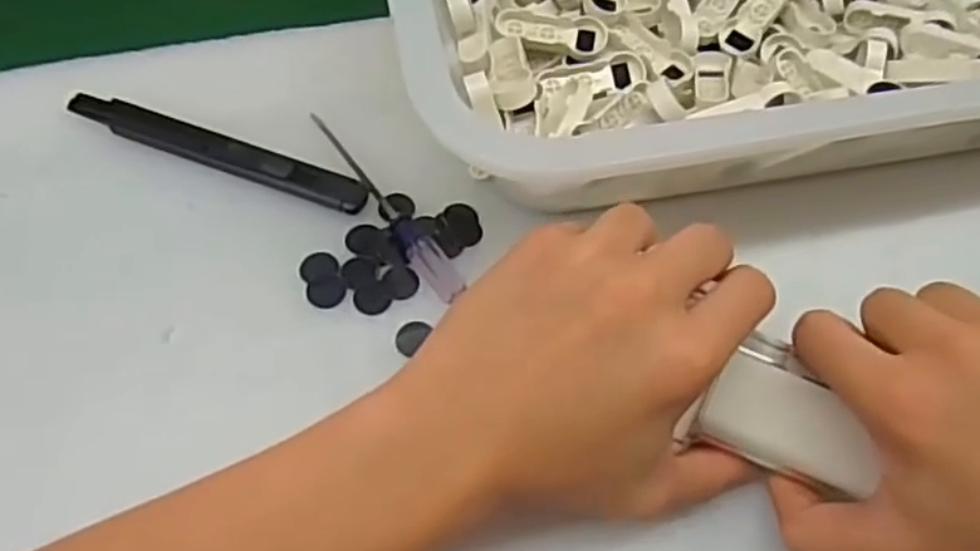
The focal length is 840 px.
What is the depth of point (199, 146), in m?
0.357
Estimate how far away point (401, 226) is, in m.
0.351
